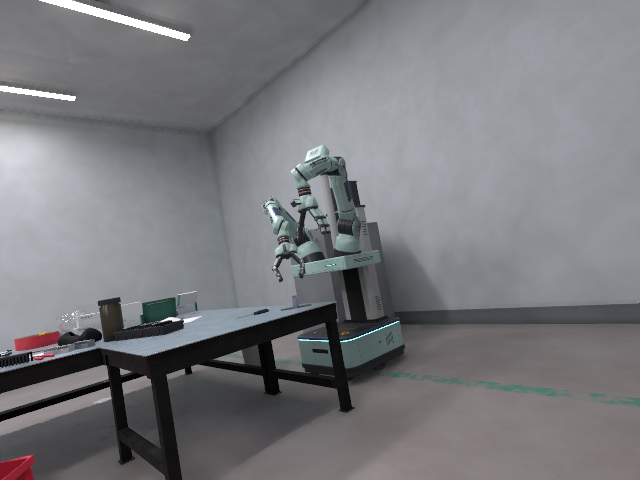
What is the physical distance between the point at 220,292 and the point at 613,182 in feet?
15.537

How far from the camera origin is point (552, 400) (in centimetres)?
149.3

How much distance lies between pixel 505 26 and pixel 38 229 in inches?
193.89

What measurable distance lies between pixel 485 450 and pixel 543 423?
10.67 inches

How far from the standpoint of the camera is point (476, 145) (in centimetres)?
289.9

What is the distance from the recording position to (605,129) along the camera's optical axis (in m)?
2.317

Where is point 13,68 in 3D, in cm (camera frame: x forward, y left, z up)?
(356.0, 287.4, 160.8)

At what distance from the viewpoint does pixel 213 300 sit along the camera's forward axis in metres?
5.478

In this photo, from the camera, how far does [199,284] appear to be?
537.9 cm

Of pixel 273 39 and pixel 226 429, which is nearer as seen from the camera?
pixel 226 429

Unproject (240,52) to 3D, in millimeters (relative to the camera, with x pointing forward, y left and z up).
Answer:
(3952, 828, 1952)

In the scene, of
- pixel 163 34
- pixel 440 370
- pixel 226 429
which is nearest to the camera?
pixel 226 429

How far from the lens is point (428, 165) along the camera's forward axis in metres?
3.209

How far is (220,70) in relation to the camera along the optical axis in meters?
4.221

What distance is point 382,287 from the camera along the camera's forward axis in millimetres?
3293

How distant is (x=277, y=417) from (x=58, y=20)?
137.08 inches

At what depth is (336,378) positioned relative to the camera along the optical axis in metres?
1.772

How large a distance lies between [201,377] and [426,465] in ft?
6.960

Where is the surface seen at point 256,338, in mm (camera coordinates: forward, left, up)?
(1496, 250, -388)

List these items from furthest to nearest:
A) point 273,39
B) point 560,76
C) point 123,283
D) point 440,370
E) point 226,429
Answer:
point 123,283, point 273,39, point 560,76, point 440,370, point 226,429

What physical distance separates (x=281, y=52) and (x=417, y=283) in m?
2.815

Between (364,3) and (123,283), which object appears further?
(123,283)

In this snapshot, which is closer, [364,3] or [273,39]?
[364,3]
